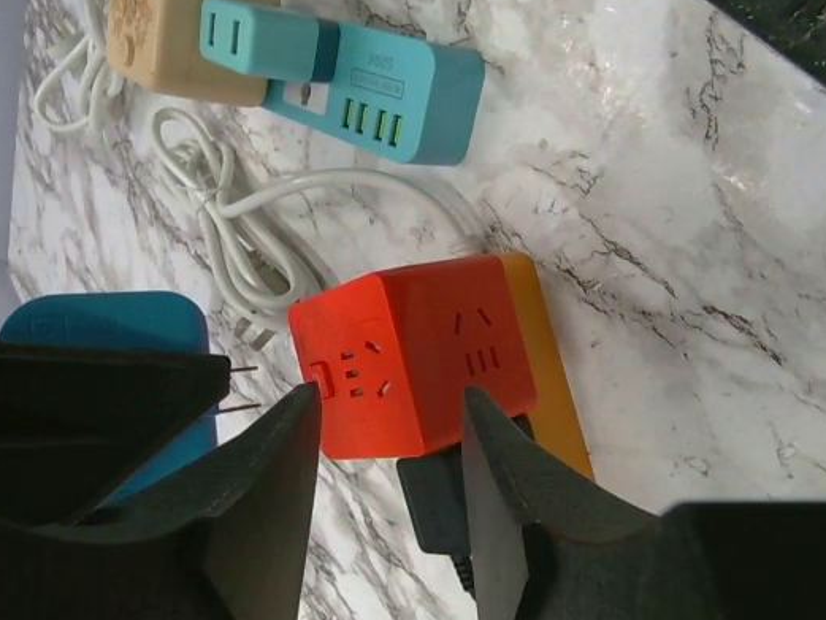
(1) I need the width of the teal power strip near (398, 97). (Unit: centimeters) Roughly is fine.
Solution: 5 centimeters
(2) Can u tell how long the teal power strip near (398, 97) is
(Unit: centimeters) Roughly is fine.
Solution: 12 centimeters
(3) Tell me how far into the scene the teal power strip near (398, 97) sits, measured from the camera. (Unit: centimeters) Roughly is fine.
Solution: 25 centimeters
